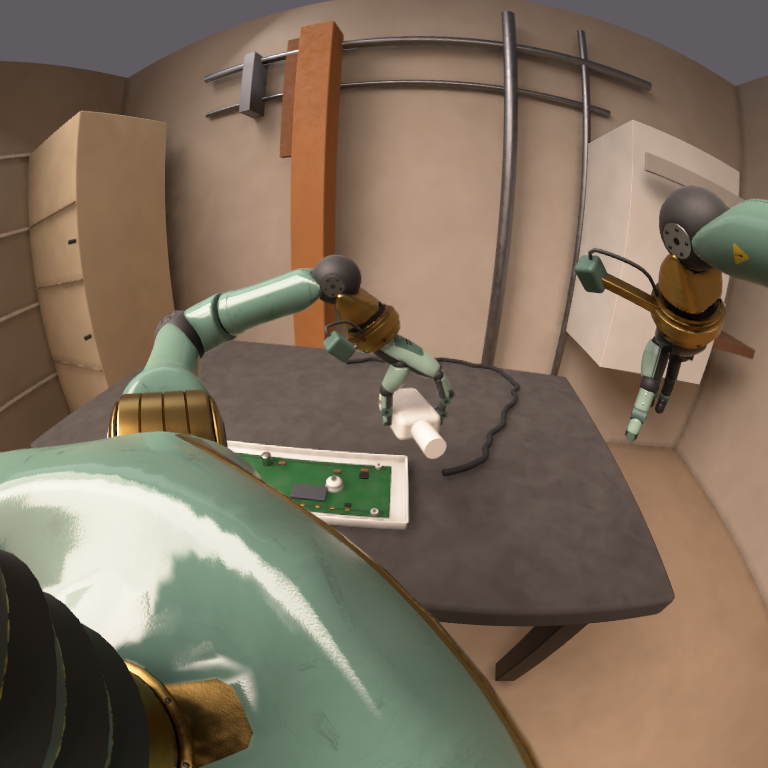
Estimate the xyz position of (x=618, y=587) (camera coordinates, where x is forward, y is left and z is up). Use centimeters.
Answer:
(36.1, -36.3, -31.5)

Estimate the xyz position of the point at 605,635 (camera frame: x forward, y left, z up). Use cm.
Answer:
(78.9, -81.3, -92.3)

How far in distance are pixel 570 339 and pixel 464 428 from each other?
128.8 centimetres

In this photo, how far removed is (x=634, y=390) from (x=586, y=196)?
120.4cm

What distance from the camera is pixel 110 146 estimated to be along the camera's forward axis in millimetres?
1010

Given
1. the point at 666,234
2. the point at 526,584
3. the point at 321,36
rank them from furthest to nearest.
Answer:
the point at 321,36
the point at 526,584
the point at 666,234

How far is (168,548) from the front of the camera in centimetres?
6.3

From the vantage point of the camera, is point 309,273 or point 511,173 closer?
point 309,273

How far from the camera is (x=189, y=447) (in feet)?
0.374

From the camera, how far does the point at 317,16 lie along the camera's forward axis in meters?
1.044

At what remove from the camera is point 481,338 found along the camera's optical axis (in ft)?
5.808

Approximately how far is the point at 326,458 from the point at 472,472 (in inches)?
11.34

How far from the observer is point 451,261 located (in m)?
1.620

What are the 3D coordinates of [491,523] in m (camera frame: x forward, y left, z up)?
(0.507, -0.180, -0.233)

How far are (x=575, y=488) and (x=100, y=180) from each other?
2269 millimetres

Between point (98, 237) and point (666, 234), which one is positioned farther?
point (98, 237)

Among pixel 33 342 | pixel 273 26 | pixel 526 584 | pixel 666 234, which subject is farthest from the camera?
pixel 33 342

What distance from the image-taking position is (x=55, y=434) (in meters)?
0.603

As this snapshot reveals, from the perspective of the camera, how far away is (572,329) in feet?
4.842

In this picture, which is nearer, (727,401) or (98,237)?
(98,237)

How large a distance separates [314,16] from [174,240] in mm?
1718

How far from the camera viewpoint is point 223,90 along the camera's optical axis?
132.3 centimetres

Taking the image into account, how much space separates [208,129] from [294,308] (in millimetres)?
2112
